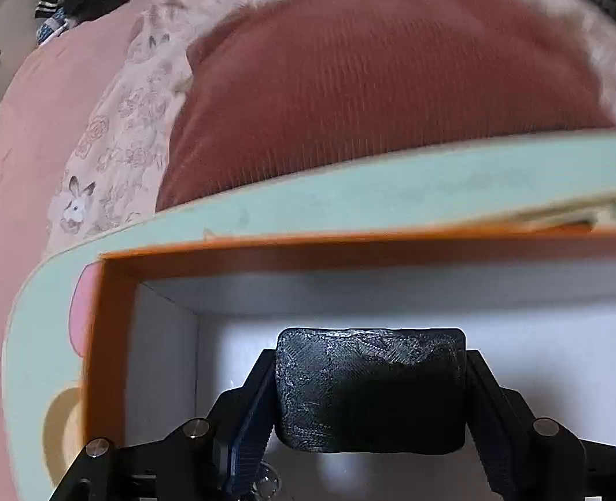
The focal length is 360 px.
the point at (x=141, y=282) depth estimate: 4.2in.
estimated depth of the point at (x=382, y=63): 6.7in.
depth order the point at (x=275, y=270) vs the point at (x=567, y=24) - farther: The point at (x=567, y=24).
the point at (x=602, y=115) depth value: 6.3in.
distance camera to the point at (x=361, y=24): 7.1in.
